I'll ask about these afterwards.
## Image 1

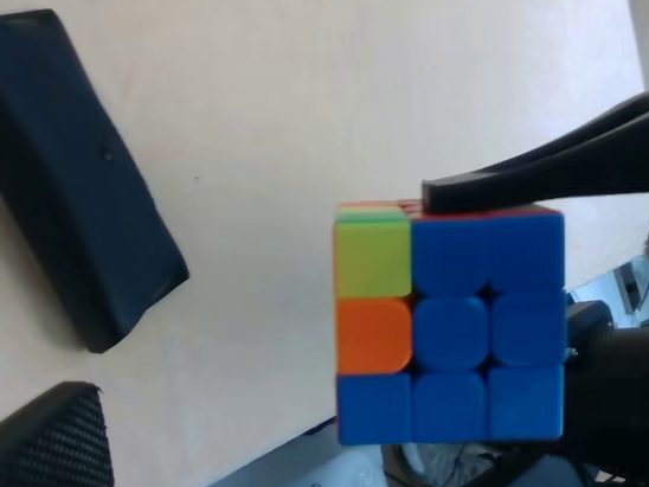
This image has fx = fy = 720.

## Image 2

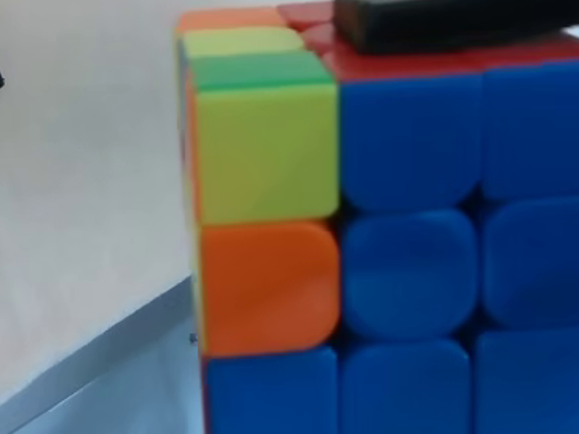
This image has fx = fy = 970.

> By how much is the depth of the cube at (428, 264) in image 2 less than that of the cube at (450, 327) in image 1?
0.024 m
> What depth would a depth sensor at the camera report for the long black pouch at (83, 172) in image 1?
about 0.362 m
